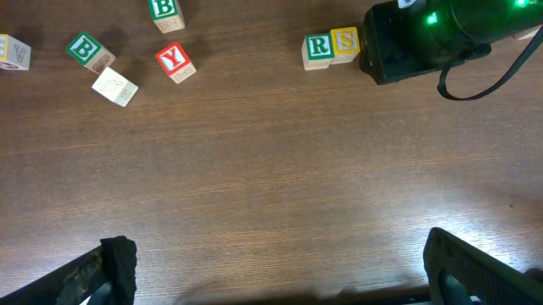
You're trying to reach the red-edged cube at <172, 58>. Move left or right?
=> left
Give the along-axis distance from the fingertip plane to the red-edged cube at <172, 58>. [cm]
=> 25.2
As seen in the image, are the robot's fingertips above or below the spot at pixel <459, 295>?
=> above
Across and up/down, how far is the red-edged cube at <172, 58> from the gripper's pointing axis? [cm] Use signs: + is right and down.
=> (-11.2, -3.3)
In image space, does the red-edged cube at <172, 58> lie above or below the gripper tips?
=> above
